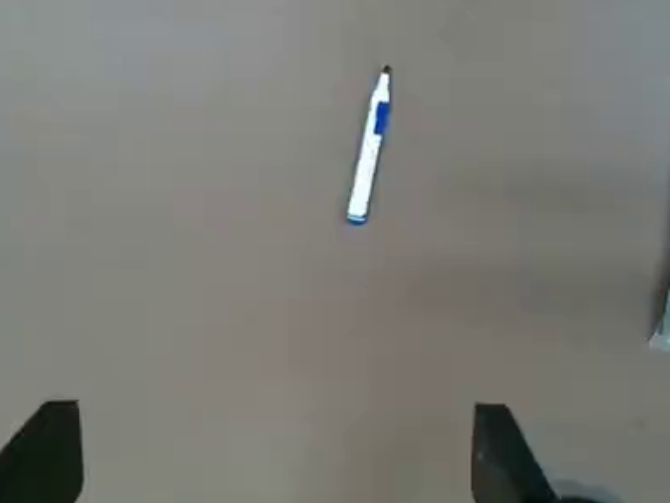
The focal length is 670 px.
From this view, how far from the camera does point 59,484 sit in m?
0.133

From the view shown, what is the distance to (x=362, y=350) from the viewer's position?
2.011 ft

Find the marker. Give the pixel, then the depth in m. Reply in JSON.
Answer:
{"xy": [367, 147], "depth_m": 0.566}

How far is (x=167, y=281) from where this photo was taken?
23.86 inches

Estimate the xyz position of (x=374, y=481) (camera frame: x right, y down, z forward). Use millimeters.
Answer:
(36, 213, 640)

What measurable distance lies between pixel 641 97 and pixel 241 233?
1.181 ft

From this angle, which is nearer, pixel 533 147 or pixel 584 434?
pixel 533 147

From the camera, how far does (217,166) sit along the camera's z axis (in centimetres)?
58.2

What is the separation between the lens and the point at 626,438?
2.044 ft

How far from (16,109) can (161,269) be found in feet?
0.630

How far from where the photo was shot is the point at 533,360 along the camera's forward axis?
610 millimetres

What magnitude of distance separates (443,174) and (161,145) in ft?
0.814

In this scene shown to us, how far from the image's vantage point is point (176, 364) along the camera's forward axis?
0.623 metres

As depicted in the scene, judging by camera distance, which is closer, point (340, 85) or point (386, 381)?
point (340, 85)

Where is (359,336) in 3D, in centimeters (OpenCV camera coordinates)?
(2.1, 7.6, 61.0)

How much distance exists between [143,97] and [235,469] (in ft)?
1.161

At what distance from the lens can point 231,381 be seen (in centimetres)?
62.4
